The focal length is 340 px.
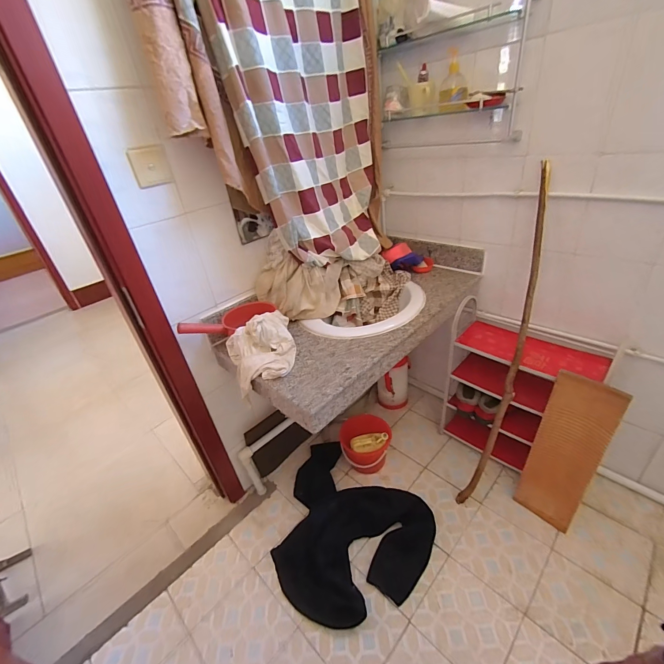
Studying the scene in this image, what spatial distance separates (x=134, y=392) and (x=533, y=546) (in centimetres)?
217.4

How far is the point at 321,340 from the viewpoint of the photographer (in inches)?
42.84

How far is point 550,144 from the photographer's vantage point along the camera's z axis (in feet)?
3.254

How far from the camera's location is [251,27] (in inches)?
32.21

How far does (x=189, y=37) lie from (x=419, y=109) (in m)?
0.744

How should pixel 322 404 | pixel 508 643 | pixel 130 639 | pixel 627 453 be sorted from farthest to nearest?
pixel 627 453, pixel 130 639, pixel 508 643, pixel 322 404

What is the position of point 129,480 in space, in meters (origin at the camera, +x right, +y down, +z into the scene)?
(-0.958, 0.700, 1.609)

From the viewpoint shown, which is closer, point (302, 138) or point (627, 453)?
point (302, 138)

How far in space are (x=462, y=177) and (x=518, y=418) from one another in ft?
2.937

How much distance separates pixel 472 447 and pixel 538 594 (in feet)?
1.759

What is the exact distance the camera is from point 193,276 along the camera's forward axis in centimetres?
104.0

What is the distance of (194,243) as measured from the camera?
1010 mm

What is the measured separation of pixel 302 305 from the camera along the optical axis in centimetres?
115.9

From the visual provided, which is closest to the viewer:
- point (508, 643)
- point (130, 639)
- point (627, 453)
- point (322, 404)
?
point (322, 404)

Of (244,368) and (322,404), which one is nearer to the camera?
(322,404)

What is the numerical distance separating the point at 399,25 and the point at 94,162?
1008mm

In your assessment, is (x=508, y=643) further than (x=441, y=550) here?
No

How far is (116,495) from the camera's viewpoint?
155.0cm

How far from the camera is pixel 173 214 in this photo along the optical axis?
941 millimetres

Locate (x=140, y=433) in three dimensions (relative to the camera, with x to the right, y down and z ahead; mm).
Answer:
(-1026, 546, 1826)

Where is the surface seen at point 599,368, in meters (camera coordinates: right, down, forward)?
(0.845, 0.115, 1.077)

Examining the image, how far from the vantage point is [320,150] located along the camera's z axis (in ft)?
3.524

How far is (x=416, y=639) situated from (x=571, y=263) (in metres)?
1.251
